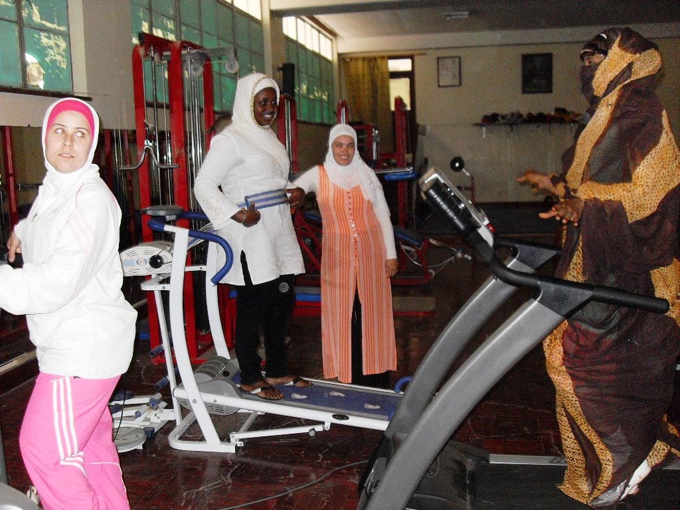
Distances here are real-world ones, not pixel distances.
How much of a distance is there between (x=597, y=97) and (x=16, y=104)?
3518 mm

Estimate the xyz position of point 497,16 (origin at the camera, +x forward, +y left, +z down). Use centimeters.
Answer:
(1116, -272, -413)

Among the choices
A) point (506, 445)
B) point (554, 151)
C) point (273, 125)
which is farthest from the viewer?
point (554, 151)

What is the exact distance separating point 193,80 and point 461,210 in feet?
9.78

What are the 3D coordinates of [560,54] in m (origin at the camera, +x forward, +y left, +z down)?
(12.66, -4.35, -3.95)

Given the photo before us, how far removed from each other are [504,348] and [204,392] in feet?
5.72

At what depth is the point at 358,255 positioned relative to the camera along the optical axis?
10.2 feet

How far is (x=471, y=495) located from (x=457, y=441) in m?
0.37

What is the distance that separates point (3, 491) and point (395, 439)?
119 centimetres

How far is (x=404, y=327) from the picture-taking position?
4.88 m

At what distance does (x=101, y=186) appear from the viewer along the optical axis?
1.75 metres

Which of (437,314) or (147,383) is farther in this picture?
(437,314)

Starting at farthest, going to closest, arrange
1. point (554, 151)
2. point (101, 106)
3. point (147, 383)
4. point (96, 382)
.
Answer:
point (554, 151), point (101, 106), point (147, 383), point (96, 382)

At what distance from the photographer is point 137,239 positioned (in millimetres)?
5926

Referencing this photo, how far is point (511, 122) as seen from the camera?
1266 cm

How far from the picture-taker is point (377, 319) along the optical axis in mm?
3180

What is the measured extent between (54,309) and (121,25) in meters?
4.31

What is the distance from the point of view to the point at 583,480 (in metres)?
2.06

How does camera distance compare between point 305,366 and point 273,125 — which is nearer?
point 305,366

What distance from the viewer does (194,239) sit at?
2.98m

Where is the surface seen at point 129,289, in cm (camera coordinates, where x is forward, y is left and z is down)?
(553, 181, 29)

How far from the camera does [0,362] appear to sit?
3.70 m

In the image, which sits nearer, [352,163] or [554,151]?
[352,163]
